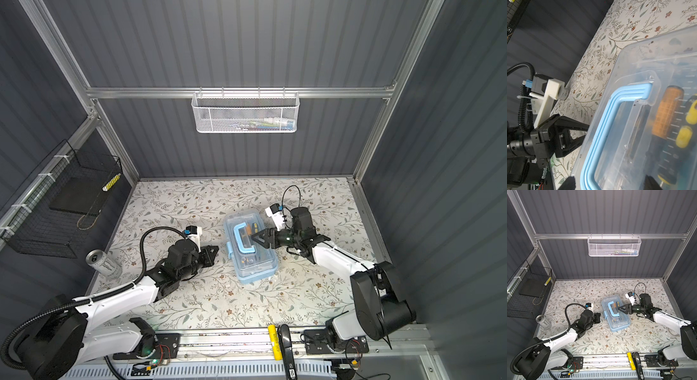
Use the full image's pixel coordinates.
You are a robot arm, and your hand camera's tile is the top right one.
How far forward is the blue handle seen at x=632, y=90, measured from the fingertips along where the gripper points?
3.4 inches
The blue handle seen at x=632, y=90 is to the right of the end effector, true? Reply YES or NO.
YES
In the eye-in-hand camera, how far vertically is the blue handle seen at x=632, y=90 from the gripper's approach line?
up by 1.4 inches
